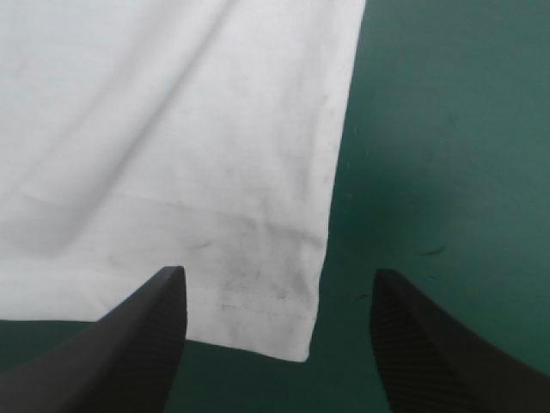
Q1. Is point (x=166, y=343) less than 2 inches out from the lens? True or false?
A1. False.

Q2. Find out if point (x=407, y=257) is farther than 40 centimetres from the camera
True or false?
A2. False.

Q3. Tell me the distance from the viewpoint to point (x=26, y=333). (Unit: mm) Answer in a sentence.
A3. The depth of point (x=26, y=333) is 181 millimetres.

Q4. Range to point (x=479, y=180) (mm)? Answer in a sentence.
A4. The distance from the camera to point (x=479, y=180) is 151 millimetres.

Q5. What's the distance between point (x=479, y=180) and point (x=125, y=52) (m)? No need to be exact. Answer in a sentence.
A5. distance from point (x=479, y=180) to point (x=125, y=52) is roughly 0.13 metres

